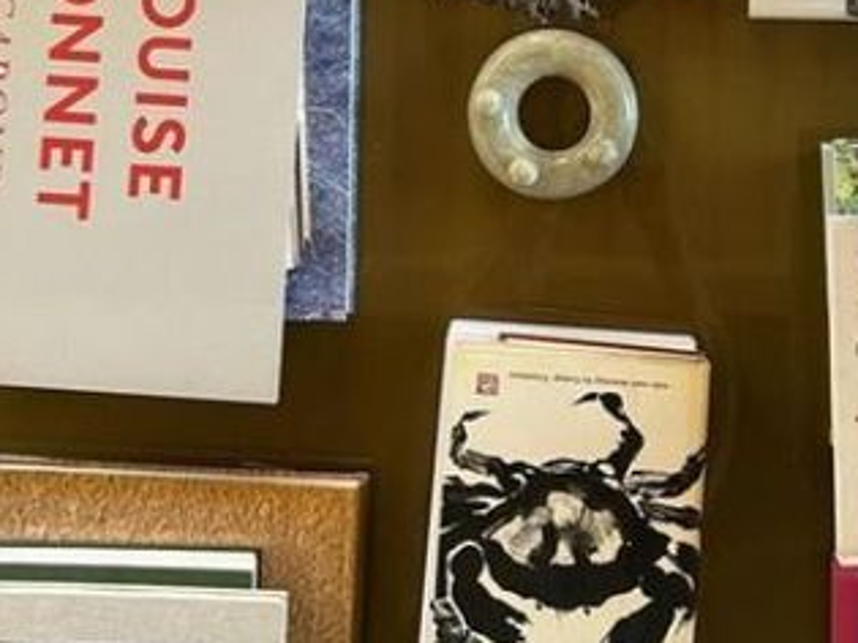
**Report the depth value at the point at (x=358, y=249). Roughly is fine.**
I'd say 1.8 metres.

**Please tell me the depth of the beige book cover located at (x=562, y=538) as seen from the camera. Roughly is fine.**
The camera is 1.7 metres from the beige book cover located at (x=562, y=538).

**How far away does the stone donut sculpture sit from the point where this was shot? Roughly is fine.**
It's about 1.7 metres away.

